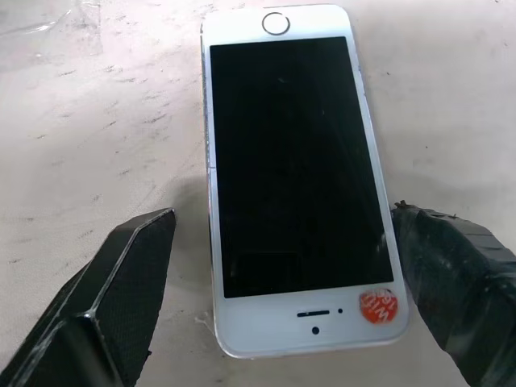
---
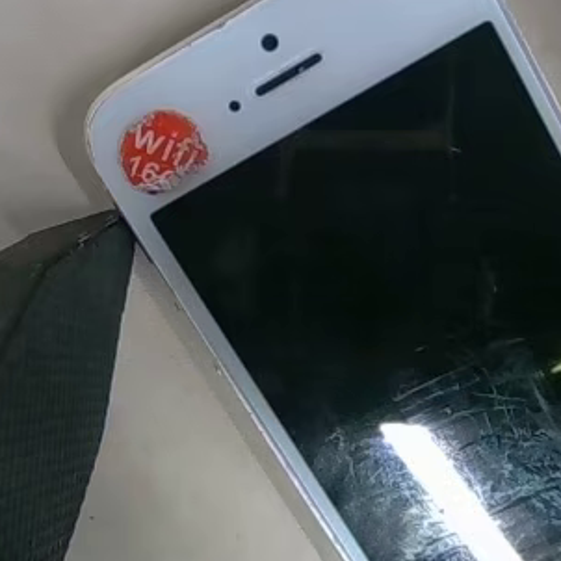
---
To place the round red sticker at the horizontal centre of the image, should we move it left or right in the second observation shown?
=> Right.
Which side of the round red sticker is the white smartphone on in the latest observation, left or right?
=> Right.
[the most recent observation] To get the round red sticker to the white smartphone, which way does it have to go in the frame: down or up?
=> Down.
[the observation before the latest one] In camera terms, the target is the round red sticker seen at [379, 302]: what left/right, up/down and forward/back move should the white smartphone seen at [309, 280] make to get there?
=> 0.8 inches right, then 0.2 inches down, then 0.1 inches back.
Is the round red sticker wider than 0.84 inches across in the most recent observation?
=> Nope.
